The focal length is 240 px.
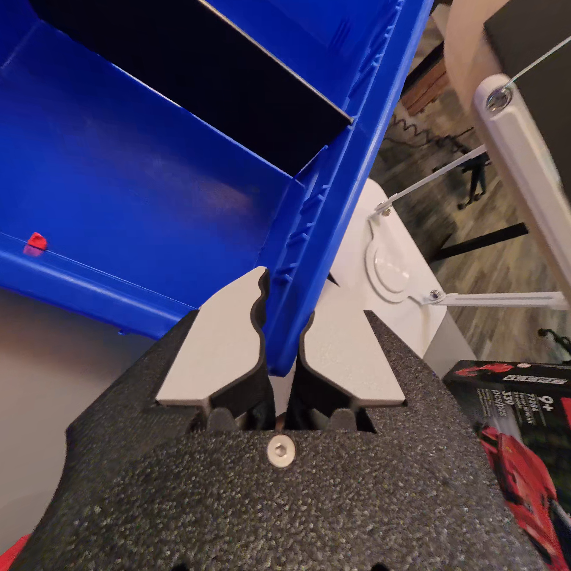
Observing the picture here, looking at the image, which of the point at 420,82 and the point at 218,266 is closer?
the point at 218,266

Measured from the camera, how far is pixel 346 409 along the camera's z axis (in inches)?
2.40

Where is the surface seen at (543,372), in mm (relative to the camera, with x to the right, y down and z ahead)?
(274, 92, 254)

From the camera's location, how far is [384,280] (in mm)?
285

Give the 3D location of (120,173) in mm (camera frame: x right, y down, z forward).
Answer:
(-107, -72, 155)

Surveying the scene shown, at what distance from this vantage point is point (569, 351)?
2.24 m

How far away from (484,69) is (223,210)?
186 millimetres

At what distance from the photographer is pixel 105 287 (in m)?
0.12

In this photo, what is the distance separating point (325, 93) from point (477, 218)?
268.9 centimetres

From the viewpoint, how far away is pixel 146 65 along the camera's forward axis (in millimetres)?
144

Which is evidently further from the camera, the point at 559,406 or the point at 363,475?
the point at 559,406

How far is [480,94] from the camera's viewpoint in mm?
143

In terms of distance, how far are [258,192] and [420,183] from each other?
16.6 cm

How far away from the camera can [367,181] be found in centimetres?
32.4

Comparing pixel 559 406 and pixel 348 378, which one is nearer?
pixel 348 378

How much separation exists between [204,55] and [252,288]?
0.13m

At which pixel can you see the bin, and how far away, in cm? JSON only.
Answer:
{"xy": [324, 247], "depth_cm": 10.1}

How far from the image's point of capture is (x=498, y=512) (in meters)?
0.04

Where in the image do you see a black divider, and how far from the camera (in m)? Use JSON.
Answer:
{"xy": [200, 71], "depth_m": 0.135}
